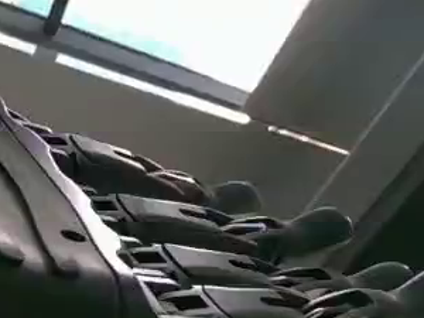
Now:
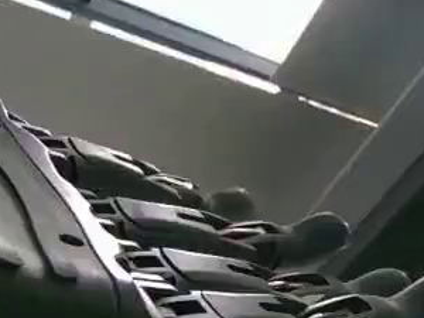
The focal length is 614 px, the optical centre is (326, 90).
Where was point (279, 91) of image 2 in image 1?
[249, 121]
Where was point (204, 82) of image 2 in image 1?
[173, 114]
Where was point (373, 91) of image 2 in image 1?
[344, 118]
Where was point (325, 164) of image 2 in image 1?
[297, 193]
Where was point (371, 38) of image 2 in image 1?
[340, 66]
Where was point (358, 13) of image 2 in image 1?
[327, 41]
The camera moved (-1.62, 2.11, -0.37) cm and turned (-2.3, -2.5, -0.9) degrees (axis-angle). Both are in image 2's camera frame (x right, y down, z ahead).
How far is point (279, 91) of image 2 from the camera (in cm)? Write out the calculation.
In image 1: (249, 121)
Lens distortion: small
Corrected for the turn = (249, 121) rotated by (2.3, 2.5, 0.9) degrees = (276, 95)
Parallax in y = 95 - 91 = 4 px, too small to triangulate
Estimated depth ≈ 366.2 cm
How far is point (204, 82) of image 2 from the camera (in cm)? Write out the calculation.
In image 1: (173, 114)
Lens distortion: small
Corrected for the turn = (173, 114) rotated by (2.3, 2.5, 0.9) degrees = (201, 87)
Parallax in y = 87 - 82 = 5 px, too small to triangulate
Estimated depth ≈ 362.2 cm
